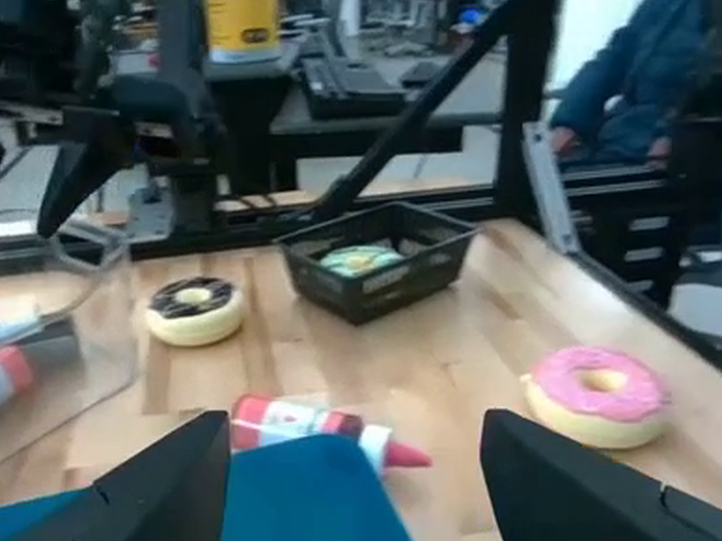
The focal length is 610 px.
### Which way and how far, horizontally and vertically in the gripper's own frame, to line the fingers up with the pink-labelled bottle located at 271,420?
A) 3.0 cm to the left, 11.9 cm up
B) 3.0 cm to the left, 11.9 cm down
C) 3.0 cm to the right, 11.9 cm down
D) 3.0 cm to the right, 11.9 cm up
B

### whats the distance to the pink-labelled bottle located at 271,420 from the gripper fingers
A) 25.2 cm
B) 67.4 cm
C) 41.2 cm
A

